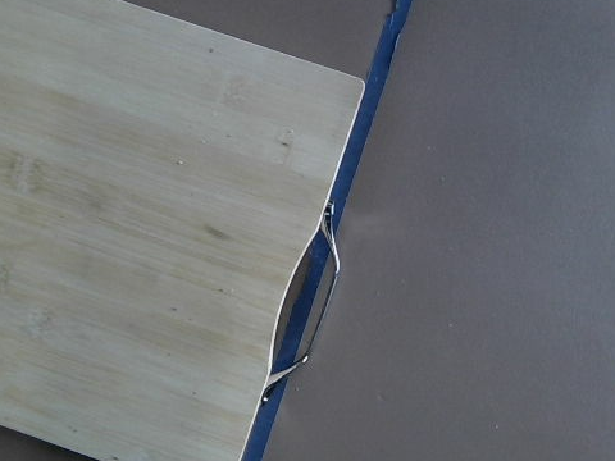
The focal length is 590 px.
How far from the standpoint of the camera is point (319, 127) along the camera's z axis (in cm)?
31.0

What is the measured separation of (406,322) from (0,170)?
23.5 centimetres

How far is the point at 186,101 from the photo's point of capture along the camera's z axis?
0.310 metres

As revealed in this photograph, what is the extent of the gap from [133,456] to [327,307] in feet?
0.444

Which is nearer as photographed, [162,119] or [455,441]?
[162,119]

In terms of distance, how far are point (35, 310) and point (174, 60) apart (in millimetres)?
155

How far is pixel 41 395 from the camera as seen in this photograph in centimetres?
32.3

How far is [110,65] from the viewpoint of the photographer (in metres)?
0.309

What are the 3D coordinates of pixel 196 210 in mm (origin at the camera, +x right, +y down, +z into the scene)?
(-59, -11, 312)

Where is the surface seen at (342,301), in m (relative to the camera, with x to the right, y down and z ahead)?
(0.019, 0.039, 0.327)

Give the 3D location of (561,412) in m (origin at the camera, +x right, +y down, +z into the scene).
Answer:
(0.139, 0.100, 0.329)

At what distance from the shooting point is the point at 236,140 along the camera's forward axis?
1.018 ft

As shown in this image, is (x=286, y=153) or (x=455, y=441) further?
(x=455, y=441)

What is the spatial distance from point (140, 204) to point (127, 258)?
0.030 meters

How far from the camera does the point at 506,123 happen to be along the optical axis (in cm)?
31.8

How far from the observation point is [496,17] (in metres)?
0.314

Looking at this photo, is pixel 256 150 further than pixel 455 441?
No

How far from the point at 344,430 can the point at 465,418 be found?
2.65 inches

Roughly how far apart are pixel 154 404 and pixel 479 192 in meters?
0.210

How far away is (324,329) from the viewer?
0.328m

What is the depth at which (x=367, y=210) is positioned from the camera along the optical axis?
0.323 metres
